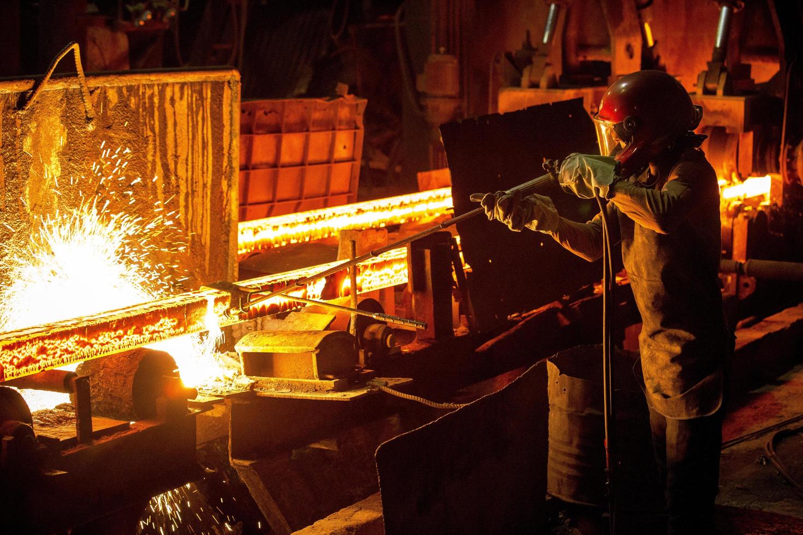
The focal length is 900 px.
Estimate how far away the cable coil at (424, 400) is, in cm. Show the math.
Edges: (377, 387), (462, 407)
Actual size ≈ 36.0 cm
Size in pixels = √((462 - 377)² + (407 - 387)²) = 87 px
Depth = focal length × actual size / size in pixels = 900 × 36.0 / 87 = 372.4 cm
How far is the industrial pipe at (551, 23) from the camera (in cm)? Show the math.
Edges: (556, 2), (545, 45)
Actual size ≈ 34.3 cm
Size in pixels = √((556 - 545)² + (45 - 2)²) = 44 px
Depth = focal length × actual size / size in pixels = 900 × 34.3 / 44 = 701.6 cm
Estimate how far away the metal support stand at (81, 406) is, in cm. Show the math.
Edges: (79, 376), (84, 444)
Actual size ≈ 23.6 cm
Size in pixels = √((84 - 79)² + (444 - 376)²) = 68 px
Depth = focal length × actual size / size in pixels = 900 × 23.6 / 68 = 312.4 cm
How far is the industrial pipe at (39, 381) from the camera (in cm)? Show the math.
Edges: (0, 383), (72, 390)
Actual size ≈ 27.2 cm
Size in pixels = √((72 - 0)² + (390 - 383)²) = 72 px
Depth = focal length × actual size / size in pixels = 900 × 27.2 / 72 = 340.0 cm
